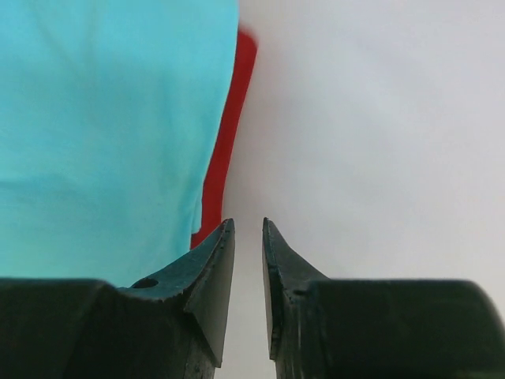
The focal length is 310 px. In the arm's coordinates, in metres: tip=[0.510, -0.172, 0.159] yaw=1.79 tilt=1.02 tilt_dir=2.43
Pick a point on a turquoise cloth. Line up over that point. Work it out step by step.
Turquoise cloth: pixel (114, 86)
Spot straight below the gripper: (149, 191)
Offset right in the picture ≈ -0.013 m
Offset up in the picture ≈ 0.064 m
Picture right, in the arm's axes = (cos(yaw), sin(yaw)) = (cos(1.79), sin(1.79)) = (-0.217, 0.976)
Picture up, in the arm's axes = (-sin(yaw), cos(yaw)) = (-0.976, -0.217)
Move = offset right × picture right + offset up × picture up = -0.013 × (-0.217, 0.976) + 0.064 × (-0.976, -0.217) = (-0.060, -0.027) m
Target = tip + move = (0.510, -0.172) + (-0.060, -0.027) = (0.450, -0.199) m
Distance to move = √((-0.060)² + (-0.027)²) = 0.066 m
Lined up already (within 0.02 m)? 0.066 ≥ 0.02, so no
